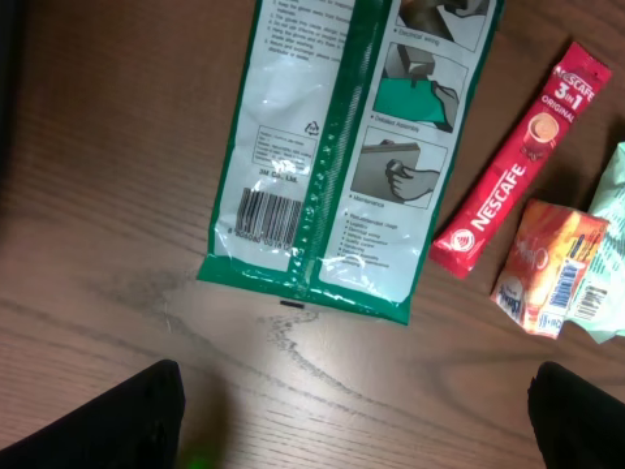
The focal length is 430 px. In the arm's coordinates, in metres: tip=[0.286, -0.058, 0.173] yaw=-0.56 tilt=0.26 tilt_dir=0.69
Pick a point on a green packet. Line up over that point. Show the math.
Green packet: at (363, 69)
Spot straight below the gripper: (330, 233)
Offset right in the picture ≈ 0.019 m
Offset up in the picture ≈ 0.094 m
Picture right, in the arm's axes = (cos(yaw), sin(yaw)) = (cos(-0.56), sin(-0.56)) = (0.847, -0.531)
Picture up, in the arm's axes = (-sin(yaw), cos(yaw)) = (0.531, 0.847)
Move = offset right × picture right + offset up × picture up = 0.019 × (0.847, -0.531) + 0.094 × (0.531, 0.847) = (0.066, 0.070) m
Target = tip + move = (0.286, -0.058) + (0.066, 0.070) = (0.352, 0.012) m
Length of the move = √(0.066² + 0.070²) = 0.096 m
Lined up before moving (within 0.02 m)? 0.096 ≥ 0.02, so no
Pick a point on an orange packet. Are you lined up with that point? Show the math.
Orange packet: at (560, 235)
Spot straight below the gripper: (330, 233)
Offset right in the picture ≈ 0.125 m
Offset up in the picture ≈ 0.005 m
Picture right, in the arm's axes = (cos(yaw), sin(yaw)) = (cos(-0.56), sin(-0.56)) = (0.847, -0.531)
Picture up, in the arm's axes = (-sin(yaw), cos(yaw)) = (0.531, 0.847)
Move = offset right × picture right + offset up × picture up = 0.125 × (0.847, -0.531) + 0.005 × (0.531, 0.847) = (0.109, -0.062) m
Target = tip + move = (0.286, -0.058) + (0.109, -0.062) = (0.395, -0.120) m
Length of the move = √(0.109² + (-0.062)²) = 0.125 m
Lined up (within 0.02 m)? 0.125 ≥ 0.02, so no
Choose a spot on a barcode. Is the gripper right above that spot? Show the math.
Barcode: at (267, 210)
Spot straight below the gripper: (330, 233)
Offset right in the picture ≈ -0.038 m
Offset up in the picture ≈ 0.014 m
Picture right, in the arm's axes = (cos(yaw), sin(yaw)) = (cos(-0.56), sin(-0.56)) = (0.847, -0.531)
Picture up, in the arm's axes = (-sin(yaw), cos(yaw)) = (0.531, 0.847)
Move = offset right × picture right + offset up × picture up = -0.038 × (0.847, -0.531) + 0.014 × (0.531, 0.847) = (-0.025, 0.032) m
Target = tip + move = (0.286, -0.058) + (-0.025, 0.032) = (0.261, -0.026) m
Length of the move = √((-0.025)² + 0.032²) = 0.041 m
Lined up (within 0.02 m)? 0.041 ≥ 0.02, so no
